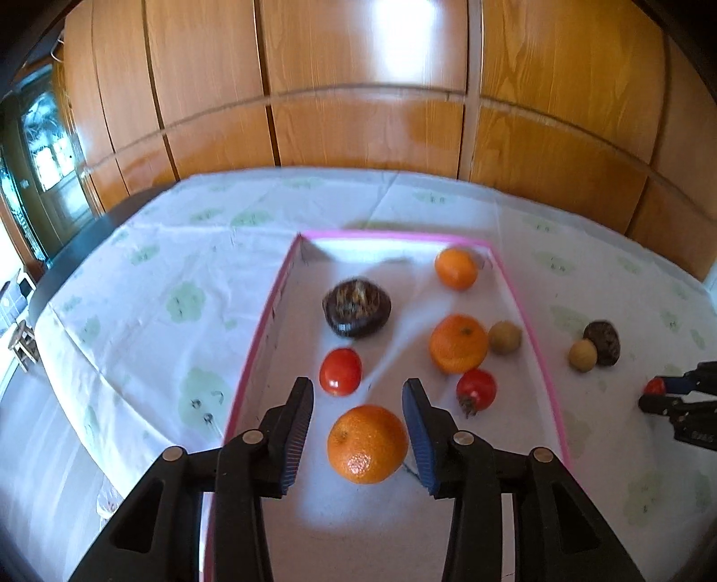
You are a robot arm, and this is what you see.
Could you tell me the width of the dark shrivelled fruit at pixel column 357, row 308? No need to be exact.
5 cm
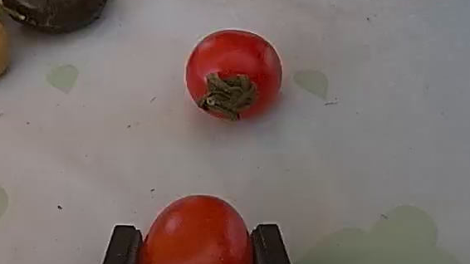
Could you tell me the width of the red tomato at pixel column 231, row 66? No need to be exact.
3 cm
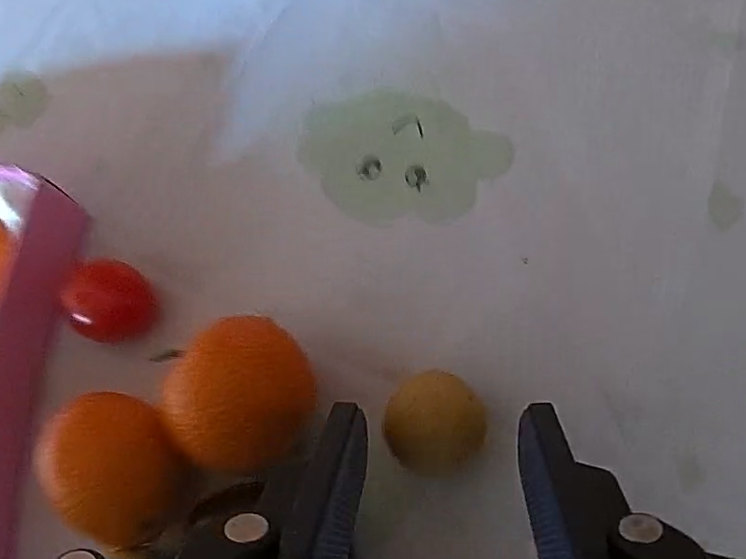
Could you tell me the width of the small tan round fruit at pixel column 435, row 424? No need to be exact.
2 cm
